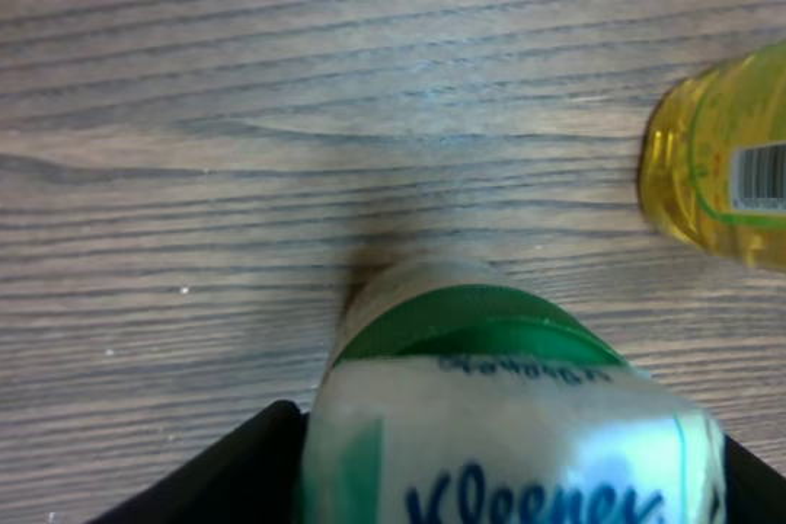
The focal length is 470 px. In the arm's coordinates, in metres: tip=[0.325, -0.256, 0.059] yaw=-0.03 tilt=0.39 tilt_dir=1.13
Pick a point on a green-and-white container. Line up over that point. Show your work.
Green-and-white container: at (489, 421)
Going straight down, the gripper lands at: (429, 342)
Gap right in the picture ≈ -0.003 m
Gap up in the picture ≈ 0.018 m, after correcting for the viewing angle (in raw pixels, the point is below the landing spot)
Picture right, in the arm's axes = (cos(yaw), sin(yaw)) = (cos(-0.03), sin(-0.03)) = (1.000, -0.030)
Picture up, in the arm's axes = (-sin(yaw), cos(yaw)) = (0.030, 1.000)
Move = gap right * picture right + gap up * picture up = -0.003 * (1.000, -0.030) + 0.018 * (0.030, 1.000) = (-0.002, 0.018) m
Target = tip + move = (0.325, -0.256) + (-0.002, 0.018) = (0.323, -0.238) m
Length of the move = sqrt((-0.002)^2 + 0.018^2) = 0.018 m
Lined up before moving (within 0.02 m)? 0.018 < 0.02, so yes
